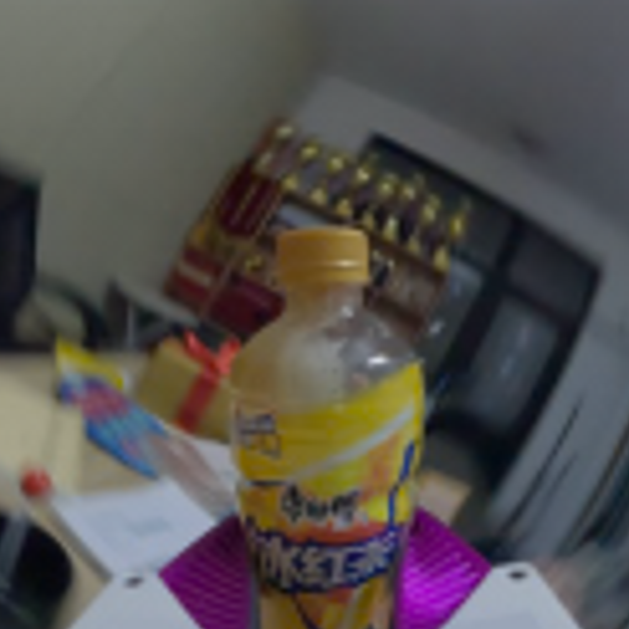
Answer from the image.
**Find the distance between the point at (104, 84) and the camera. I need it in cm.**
165.9

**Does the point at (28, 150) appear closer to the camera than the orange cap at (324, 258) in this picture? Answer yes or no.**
No

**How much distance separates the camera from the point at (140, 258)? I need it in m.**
2.816

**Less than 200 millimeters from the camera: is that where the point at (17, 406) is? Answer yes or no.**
No

